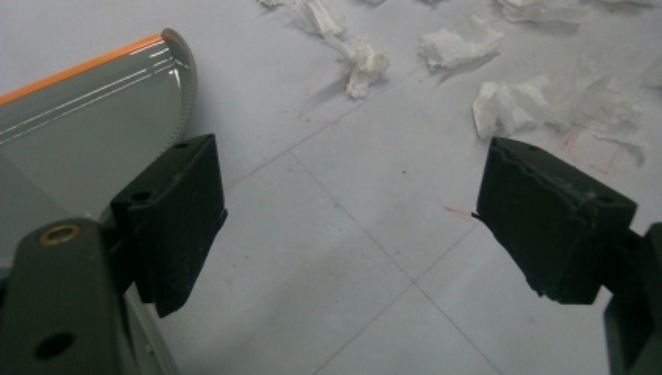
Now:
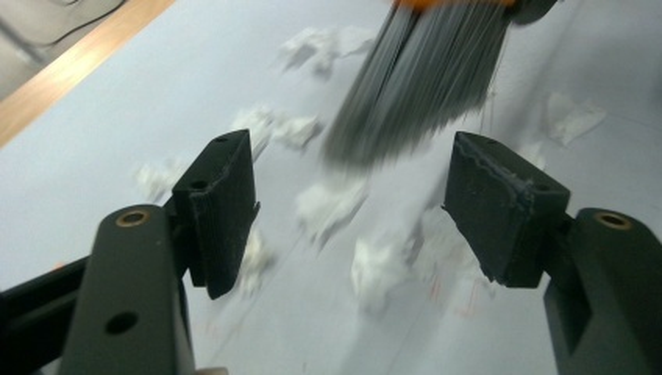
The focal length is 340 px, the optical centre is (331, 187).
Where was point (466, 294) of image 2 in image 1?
[606, 155]
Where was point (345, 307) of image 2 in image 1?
[461, 133]
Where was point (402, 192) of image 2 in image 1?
[540, 58]
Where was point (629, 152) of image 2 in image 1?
out of view
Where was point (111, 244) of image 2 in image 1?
on the gripper
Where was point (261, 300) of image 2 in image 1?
[365, 107]
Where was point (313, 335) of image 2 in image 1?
[419, 147]
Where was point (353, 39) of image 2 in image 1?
out of view
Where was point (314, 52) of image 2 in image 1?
out of view
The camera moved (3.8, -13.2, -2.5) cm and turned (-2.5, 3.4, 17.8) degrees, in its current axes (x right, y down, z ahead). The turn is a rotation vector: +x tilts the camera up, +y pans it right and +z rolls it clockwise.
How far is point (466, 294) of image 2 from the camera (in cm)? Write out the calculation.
Match in image 1: (606, 155)
Lens distortion: small
With the camera's turn undone = (606, 155) rotated by (2.5, -3.4, -17.8) degrees = (553, 65)
Shift in y = 65 - 294 = -229 px
Pixels from centre = 65 - 187 = -122 px
Depth = (focal length × move down - pixels from centre × move ahead) / shift = (340 × (-13.2) - (-122) × (-2.5)) / (-229) = (-4488 - 305) / (-229) = -4793 / (-229) = 20.9 cm
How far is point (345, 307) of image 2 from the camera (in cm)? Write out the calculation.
Match in image 1: (461, 133)
Lens distortion: small
With the camera's turn undone = (461, 133) rotated by (2.5, -3.4, -17.8) degrees = (415, 85)
Shift in y = 85 - 307 = -222 px
Pixels from centre = 85 - 187 = -102 px
Depth = (focal length × move down - pixels from centre × move ahead) / shift = (340 × (-13.2) - (-102) × (-2.5)) / (-222) = (-4488 - 255) / (-222) = -4743 / (-222) = 21.4 cm
